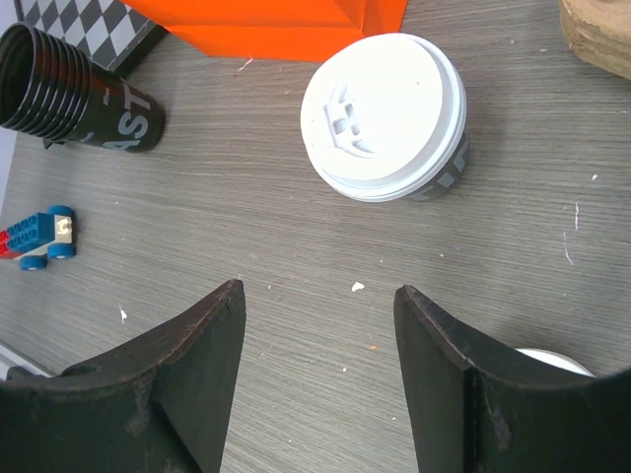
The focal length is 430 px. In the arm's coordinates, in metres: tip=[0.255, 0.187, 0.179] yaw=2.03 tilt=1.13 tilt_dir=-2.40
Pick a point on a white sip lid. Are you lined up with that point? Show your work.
White sip lid: at (383, 110)
Spot straight below the gripper: (444, 304)
Gap right in the image ≈ 0.001 m
Gap up in the image ≈ 0.095 m
Image right, in the arm's axes = (cos(yaw), sin(yaw)) = (cos(2.03), sin(2.03)) = (-0.443, 0.896)
Image up, in the arm's axes = (-sin(yaw), cos(yaw)) = (-0.896, -0.443)
Move = gap right * image right + gap up * image up = 0.001 * (-0.443, 0.896) + 0.095 * (-0.896, -0.443) = (-0.086, -0.041) m
Goal = tip + move = (0.255, 0.187) + (-0.086, -0.041) = (0.169, 0.146) m
Distance to move = sqrt((-0.086)^2 + (-0.041)^2) = 0.095 m
Lined up (within 0.02 m)? 0.095 >= 0.02, so no
